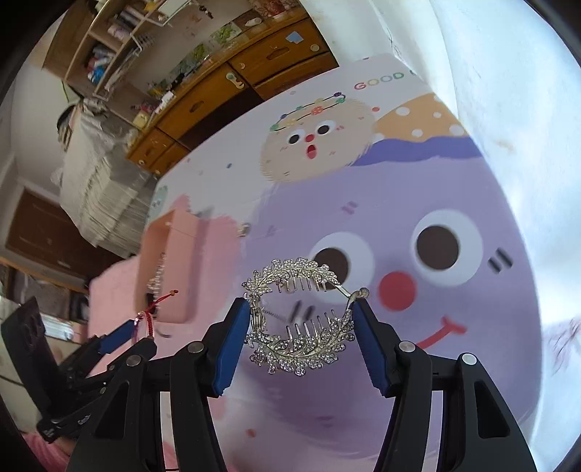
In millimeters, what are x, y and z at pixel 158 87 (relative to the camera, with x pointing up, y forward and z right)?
(1049, 931, -923)

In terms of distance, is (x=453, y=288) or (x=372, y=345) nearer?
(x=372, y=345)

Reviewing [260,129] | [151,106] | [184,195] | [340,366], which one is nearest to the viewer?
[340,366]

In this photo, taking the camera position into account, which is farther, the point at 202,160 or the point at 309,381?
the point at 202,160

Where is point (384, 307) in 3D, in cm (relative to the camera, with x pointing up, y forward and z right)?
(-4.8, 17.1, 6.9)

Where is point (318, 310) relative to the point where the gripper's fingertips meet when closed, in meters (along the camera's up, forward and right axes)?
(-0.019, 0.070, 0.015)

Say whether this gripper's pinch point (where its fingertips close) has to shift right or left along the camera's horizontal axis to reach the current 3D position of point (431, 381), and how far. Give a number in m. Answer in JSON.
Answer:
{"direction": "right", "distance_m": 0.039}

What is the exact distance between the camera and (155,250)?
1.209 feet

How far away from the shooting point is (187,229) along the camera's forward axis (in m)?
0.319

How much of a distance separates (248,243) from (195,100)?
2.790 ft

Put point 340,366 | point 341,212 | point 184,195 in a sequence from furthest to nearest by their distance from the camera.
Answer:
point 184,195, point 341,212, point 340,366

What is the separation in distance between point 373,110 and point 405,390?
0.969 feet

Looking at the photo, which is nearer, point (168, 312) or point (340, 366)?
point (340, 366)

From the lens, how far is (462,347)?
0.128 meters

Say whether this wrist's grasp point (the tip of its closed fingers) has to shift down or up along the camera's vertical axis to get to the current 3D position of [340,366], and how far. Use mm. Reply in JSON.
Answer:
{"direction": "down", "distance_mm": 65}

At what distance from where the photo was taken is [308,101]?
12.00 inches

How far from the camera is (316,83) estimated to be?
0.315 metres

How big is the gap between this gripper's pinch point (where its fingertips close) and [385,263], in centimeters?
9.2

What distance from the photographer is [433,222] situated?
6.69 inches

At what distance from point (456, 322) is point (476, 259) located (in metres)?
0.054

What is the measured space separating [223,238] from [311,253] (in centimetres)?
13.9

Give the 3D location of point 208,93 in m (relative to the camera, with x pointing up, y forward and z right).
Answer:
(0.636, 0.690, -0.375)

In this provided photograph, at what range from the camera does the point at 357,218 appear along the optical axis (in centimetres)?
20.7

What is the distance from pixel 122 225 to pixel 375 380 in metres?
1.977

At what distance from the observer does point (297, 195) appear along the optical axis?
25.2 centimetres

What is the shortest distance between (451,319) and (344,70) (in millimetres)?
401

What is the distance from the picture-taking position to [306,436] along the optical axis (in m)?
0.161
